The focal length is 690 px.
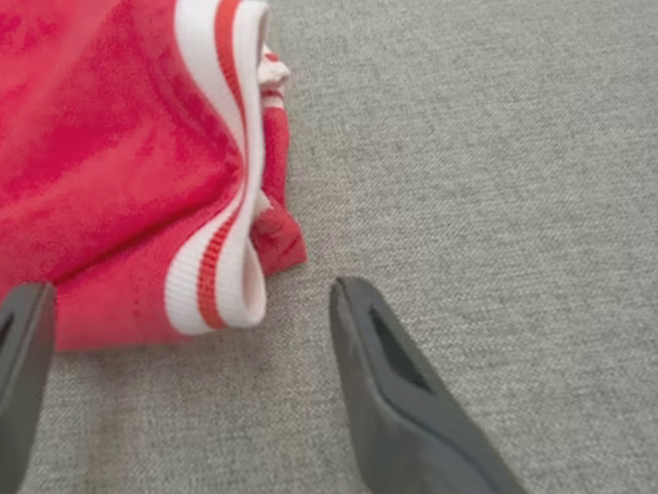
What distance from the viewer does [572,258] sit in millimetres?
160

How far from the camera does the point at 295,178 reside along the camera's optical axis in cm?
17.6

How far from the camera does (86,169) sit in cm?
13.5

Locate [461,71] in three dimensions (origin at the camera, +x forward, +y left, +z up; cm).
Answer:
(20.8, -3.7, 5.0)

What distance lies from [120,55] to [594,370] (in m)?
0.110

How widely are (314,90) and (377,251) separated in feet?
0.209

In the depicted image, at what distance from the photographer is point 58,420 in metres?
0.132

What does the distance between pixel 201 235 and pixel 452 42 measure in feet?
0.426

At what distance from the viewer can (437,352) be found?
0.467ft

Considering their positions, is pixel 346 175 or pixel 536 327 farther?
pixel 346 175

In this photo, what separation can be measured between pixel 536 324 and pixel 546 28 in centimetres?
11.4

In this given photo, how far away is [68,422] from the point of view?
0.431 feet

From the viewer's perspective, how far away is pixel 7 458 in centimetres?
8.2

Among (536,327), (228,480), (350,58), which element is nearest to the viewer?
(228,480)

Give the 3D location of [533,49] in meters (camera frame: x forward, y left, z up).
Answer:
(0.215, -0.058, 0.057)

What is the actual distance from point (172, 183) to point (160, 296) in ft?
0.076

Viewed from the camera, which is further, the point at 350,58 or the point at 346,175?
the point at 350,58

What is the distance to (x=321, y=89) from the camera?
0.662 ft

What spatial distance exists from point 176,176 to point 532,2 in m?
0.156

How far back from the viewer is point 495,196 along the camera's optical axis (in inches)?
6.78

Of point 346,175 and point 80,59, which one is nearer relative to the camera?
point 80,59

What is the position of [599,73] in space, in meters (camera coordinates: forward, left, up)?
(0.206, -0.074, 0.048)

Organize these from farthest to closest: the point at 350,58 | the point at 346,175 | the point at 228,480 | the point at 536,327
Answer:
the point at 350,58
the point at 346,175
the point at 536,327
the point at 228,480
